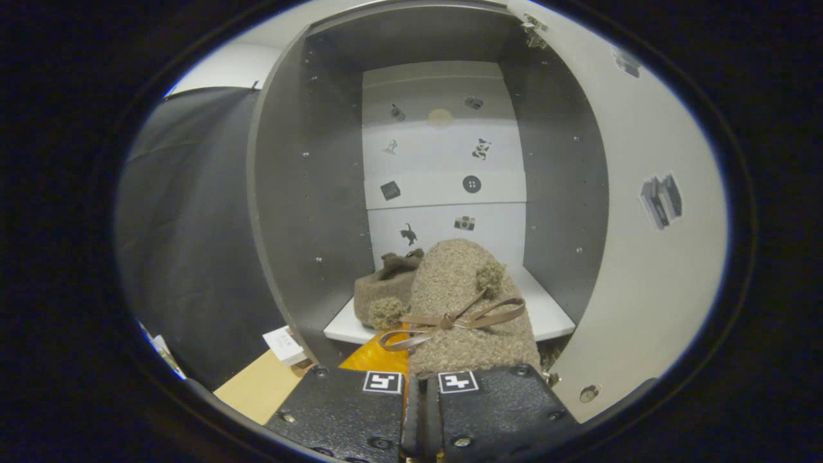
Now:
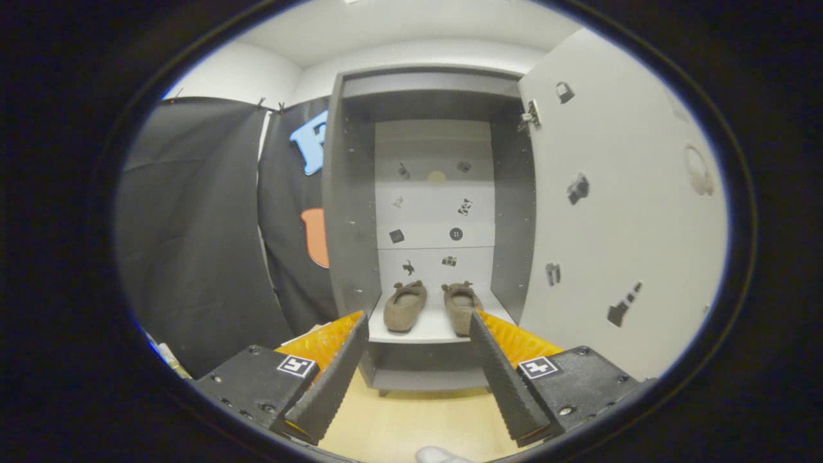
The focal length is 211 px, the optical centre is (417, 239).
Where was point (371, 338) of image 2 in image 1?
[337, 333]
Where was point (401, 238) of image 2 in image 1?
[396, 192]
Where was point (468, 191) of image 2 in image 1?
[483, 130]
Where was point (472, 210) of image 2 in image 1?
[492, 153]
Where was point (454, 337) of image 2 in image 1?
hidden
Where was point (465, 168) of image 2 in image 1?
[475, 105]
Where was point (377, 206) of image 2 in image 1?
[364, 155]
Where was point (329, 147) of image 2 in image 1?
[280, 70]
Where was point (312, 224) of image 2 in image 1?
hidden
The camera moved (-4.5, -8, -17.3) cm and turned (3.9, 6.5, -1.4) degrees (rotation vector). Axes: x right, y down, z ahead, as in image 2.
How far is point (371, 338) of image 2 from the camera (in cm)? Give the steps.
Match in image 1: (337, 333)
Lens distortion: too large to triangulate
Depth ≈ 40.1 cm
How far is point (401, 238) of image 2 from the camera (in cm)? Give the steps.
Match in image 1: (396, 192)
Lens distortion: too large to triangulate
Depth ≈ 61.4 cm
